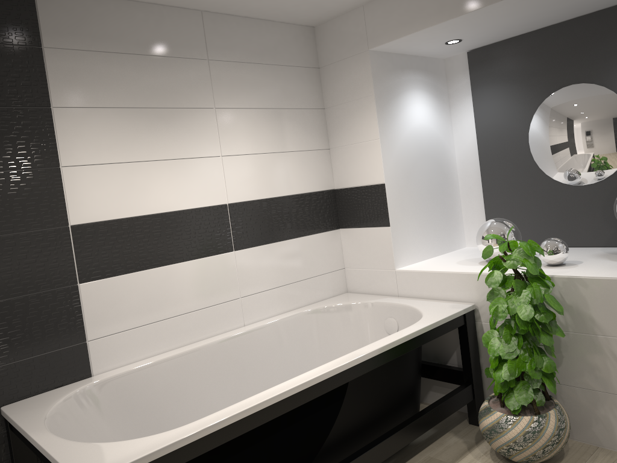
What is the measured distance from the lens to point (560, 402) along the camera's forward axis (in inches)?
107

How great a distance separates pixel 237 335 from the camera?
302 cm

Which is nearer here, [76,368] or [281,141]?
[76,368]

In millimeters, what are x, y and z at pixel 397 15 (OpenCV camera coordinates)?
(528, -1168, 3153)

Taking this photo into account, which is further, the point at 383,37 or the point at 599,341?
the point at 383,37

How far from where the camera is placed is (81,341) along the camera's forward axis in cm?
254

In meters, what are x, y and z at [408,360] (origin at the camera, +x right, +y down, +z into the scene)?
(0.51, 0.75, 2.73)

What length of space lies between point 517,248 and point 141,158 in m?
1.93

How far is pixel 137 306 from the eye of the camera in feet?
8.95

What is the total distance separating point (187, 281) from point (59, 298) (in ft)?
2.17

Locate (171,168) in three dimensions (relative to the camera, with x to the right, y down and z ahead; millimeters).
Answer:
(-743, -246, 2894)

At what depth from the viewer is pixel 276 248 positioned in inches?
132

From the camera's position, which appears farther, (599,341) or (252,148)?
(252,148)

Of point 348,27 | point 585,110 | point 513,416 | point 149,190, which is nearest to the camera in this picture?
point 513,416

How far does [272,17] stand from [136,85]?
1.05 meters

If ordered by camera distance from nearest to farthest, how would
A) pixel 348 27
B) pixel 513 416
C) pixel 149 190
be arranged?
1. pixel 513 416
2. pixel 149 190
3. pixel 348 27

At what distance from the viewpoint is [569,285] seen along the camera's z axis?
2.62 metres

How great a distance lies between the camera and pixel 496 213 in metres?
3.74

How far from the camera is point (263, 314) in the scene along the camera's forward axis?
326 centimetres

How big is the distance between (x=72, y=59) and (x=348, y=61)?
1684 mm

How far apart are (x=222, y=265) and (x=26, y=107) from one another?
50.7 inches

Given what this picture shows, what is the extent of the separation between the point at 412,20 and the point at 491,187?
1326mm

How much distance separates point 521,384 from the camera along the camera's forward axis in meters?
2.50
